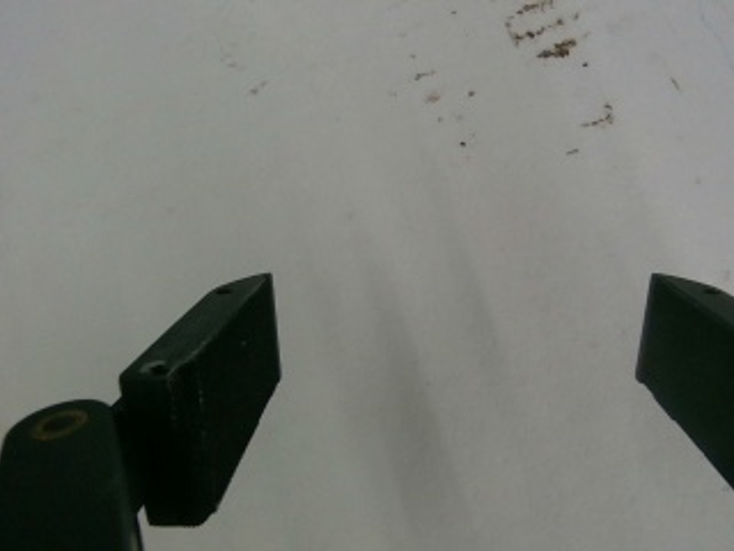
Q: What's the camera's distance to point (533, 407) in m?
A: Roughly 0.164m.
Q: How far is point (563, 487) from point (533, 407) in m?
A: Roughly 0.027m.
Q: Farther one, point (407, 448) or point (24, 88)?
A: Point (24, 88).
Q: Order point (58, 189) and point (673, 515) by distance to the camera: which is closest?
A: Point (673, 515).
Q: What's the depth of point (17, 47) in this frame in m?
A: Roughly 0.211m.
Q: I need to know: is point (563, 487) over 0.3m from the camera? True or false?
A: False.
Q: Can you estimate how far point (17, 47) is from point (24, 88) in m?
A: Roughly 0.019m.
